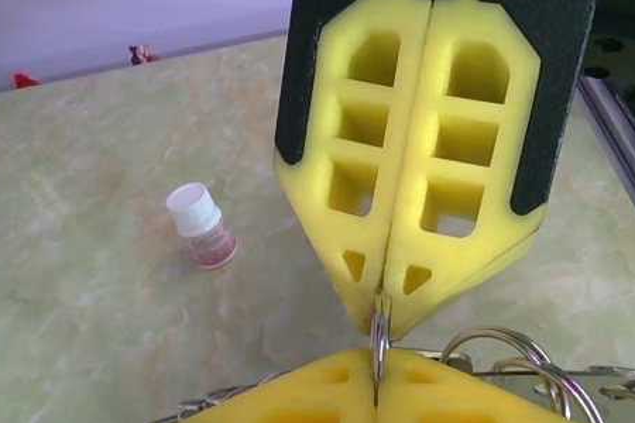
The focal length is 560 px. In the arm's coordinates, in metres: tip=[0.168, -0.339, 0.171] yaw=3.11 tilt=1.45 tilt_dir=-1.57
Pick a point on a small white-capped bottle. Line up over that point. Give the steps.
Small white-capped bottle: at (199, 226)
Spot straight below the gripper: (376, 341)
Offset right in the image ≈ -0.138 m
Offset up in the image ≈ 0.188 m
Image right, in the arm's axes = (cos(yaw), sin(yaw)) = (cos(3.11), sin(3.11)) = (-1.000, 0.032)
Image up, in the arm's axes = (-sin(yaw), cos(yaw)) = (-0.032, -1.000)
Move = offset right · image right + offset up · image up = -0.138 · (-1.000, 0.032) + 0.188 · (-0.032, -1.000) = (0.132, -0.192) m
New position = tip + move = (0.168, -0.339) + (0.132, -0.192) = (0.300, -0.531) m
Distance to move = √(0.132² + (-0.192)²) = 0.233 m
Lined up to begin with (within 0.02 m)? 0.233 ≥ 0.02, so no
